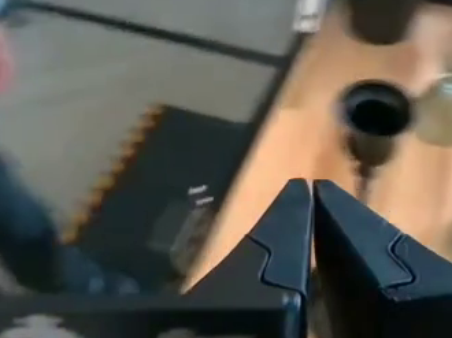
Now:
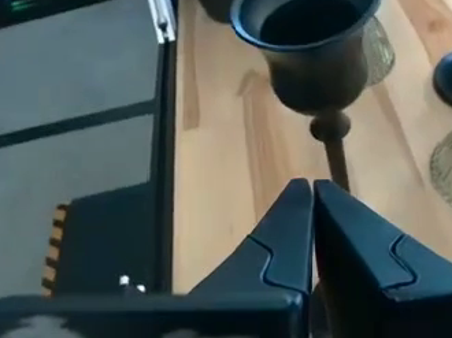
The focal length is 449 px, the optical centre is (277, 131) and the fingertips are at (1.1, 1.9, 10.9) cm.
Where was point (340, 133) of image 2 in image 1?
[372, 177]
